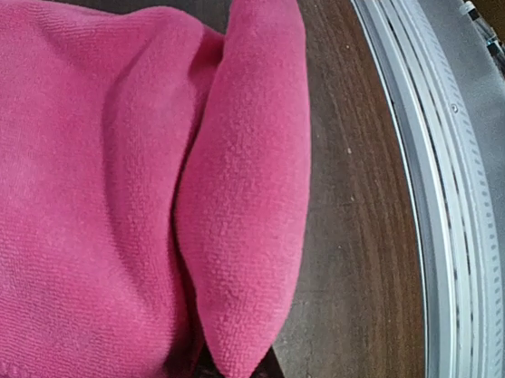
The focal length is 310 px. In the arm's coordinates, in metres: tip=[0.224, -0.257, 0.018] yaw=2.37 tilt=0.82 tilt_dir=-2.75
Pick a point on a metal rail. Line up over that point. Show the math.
Metal rail: pixel (444, 229)
Spot straight below the gripper: (220, 333)
Gap right in the image ≈ 0.179 m
Gap up in the image ≈ 0.048 m
Image right, in the arm's axes = (cos(yaw), sin(yaw)) = (cos(2.37), sin(2.37)) = (-0.717, 0.697)
Image up, in the arm's axes = (-sin(yaw), cos(yaw)) = (-0.697, -0.717)
Move = gap right * image right + gap up * image up = 0.179 * (-0.717, 0.697) + 0.048 * (-0.697, -0.717) = (-0.162, 0.090) m
Goal = tip + move = (0.224, -0.257) + (-0.162, 0.090) = (0.062, -0.167) m
Distance to move = sqrt((-0.162)^2 + 0.090^2) = 0.185 m
Lined up before the move (within 0.02 m)? 0.185 >= 0.02, so no
